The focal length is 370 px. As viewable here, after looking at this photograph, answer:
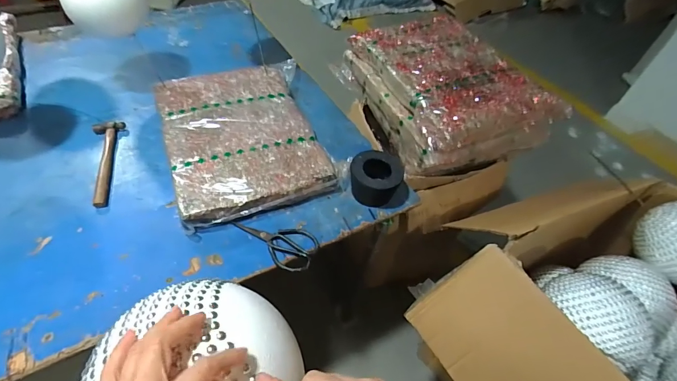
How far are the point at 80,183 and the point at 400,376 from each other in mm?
1194

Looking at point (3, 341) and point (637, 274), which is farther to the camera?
point (637, 274)

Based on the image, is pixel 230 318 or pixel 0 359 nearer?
pixel 230 318

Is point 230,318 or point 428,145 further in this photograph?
point 428,145

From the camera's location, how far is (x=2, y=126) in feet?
2.948

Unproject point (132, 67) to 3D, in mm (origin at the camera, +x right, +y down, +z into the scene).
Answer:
(-671, -400, 1153)

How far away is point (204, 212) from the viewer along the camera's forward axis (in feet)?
2.392

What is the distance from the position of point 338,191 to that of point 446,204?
1.181ft

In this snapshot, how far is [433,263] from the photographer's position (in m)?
1.275

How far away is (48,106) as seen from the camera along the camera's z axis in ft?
3.212

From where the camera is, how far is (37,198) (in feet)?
2.493

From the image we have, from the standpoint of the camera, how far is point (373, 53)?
3.632 ft

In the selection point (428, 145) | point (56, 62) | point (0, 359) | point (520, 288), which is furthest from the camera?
point (56, 62)

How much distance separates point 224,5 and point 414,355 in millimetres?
1579

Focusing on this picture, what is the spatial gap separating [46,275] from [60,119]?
503mm

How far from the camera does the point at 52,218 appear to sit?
0.734 m

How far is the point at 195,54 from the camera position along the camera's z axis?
1.223 meters

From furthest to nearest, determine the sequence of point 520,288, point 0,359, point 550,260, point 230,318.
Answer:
point 550,260 > point 520,288 > point 0,359 > point 230,318

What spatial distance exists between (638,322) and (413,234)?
0.657 m

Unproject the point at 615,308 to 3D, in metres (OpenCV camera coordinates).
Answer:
(0.555, 0.239, 0.770)

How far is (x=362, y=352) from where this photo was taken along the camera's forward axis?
4.502ft

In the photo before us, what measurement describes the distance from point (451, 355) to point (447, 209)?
1.341ft

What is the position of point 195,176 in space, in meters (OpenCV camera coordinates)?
(-0.316, -0.031, 0.784)
